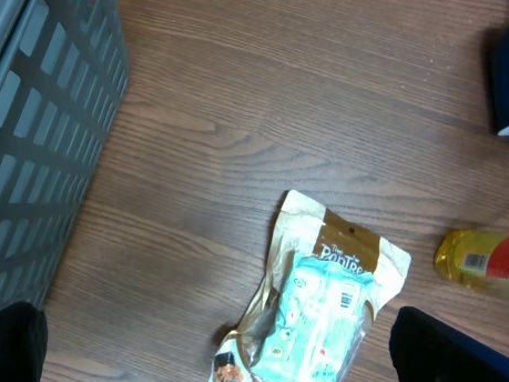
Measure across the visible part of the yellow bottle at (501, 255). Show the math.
Real span ≈ 5.9 cm
Edges: (498, 295), (503, 233)
Apparent span = sqrt((503 - 498)^2 + (295 - 233)^2) = 62 px
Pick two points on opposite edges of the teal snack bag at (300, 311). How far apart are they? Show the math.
Real span ≈ 11.0 cm
Edges: (258, 293), (362, 339)
Apparent span = sqrt((362 - 258)^2 + (339 - 293)^2) = 114 px
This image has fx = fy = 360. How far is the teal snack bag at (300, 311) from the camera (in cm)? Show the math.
Depth = focal length * real span / apparent span = 360 * 11.0 / 114 = 34.7 cm
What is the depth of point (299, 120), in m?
0.40
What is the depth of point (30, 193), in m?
0.24
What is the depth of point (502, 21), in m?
0.41
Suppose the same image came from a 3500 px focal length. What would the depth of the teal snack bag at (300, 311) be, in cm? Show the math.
Depth = focal length * real span / apparent span = 3500 * 11.0 / 114 = 337.7 cm
